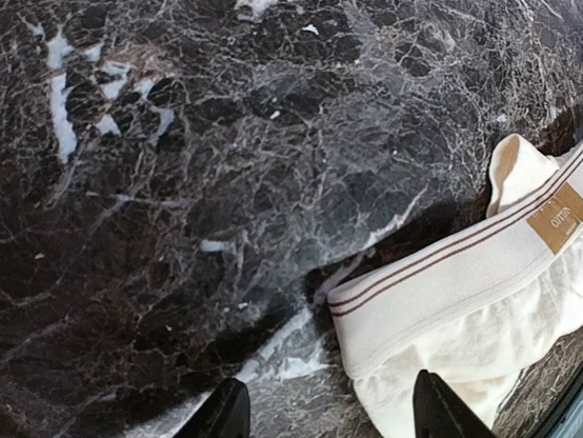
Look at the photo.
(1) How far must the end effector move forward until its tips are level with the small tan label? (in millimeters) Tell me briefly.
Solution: 84 mm along the approach axis.
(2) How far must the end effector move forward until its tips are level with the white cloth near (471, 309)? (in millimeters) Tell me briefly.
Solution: 41 mm along the approach axis.
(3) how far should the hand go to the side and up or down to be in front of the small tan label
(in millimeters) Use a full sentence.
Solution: The move is 120 mm to the right and 11 mm up.
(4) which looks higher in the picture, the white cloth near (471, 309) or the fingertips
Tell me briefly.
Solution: The white cloth near (471, 309) is higher in the picture.
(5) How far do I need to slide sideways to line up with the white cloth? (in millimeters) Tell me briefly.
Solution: 56 mm to the right, roughly.
